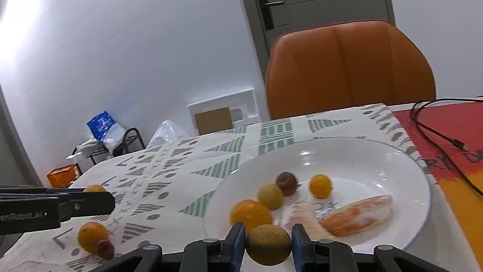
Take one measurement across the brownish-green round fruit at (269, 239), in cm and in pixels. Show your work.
Real size ≈ 1.9 cm
Opposite edges: (269, 224), (269, 265)
Size in pixels = 265 - 224 = 41 px
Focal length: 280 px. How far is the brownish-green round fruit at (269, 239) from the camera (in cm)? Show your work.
Distance from the camera = focal length * real size / size in pixels = 280 * 1.9 / 41 = 13.0 cm
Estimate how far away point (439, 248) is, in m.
0.181
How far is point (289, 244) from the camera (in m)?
0.120
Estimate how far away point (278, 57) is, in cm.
68.4
